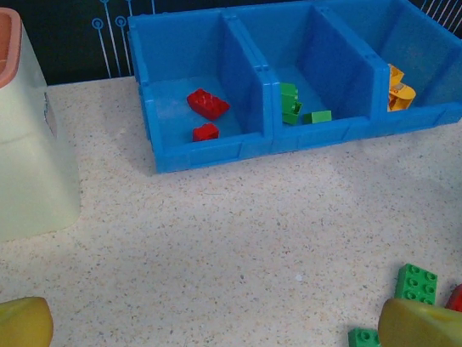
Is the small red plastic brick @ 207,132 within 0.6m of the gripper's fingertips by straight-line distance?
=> Yep
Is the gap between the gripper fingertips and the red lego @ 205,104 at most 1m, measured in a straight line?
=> Yep
